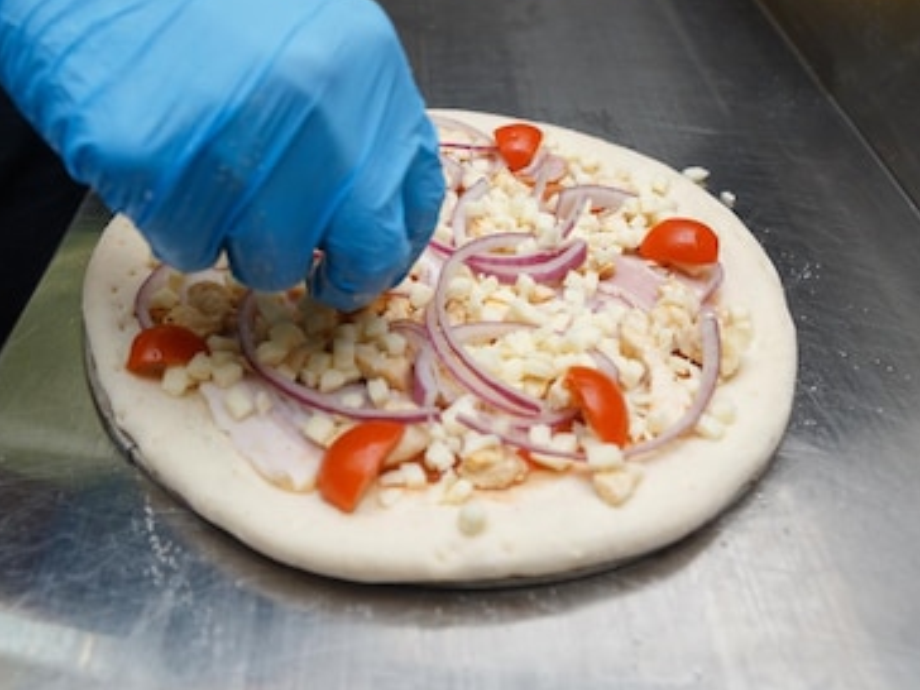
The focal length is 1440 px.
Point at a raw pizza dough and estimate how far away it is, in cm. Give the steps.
Pixel: (418, 521)
Endpoints: (130, 451), (787, 420)
Size in pixels = √((787 - 130)² + (451 - 420)²) = 658 px
Real size ≈ 24.7 cm
Depth = focal length × real size / size in pixels = 1440 × 24.7 / 658 = 54.1 cm
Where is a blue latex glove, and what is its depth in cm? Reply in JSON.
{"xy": [200, 84], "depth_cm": 50.4}
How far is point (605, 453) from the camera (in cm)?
55.2
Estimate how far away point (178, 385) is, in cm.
57.8
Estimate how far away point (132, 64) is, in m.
0.51
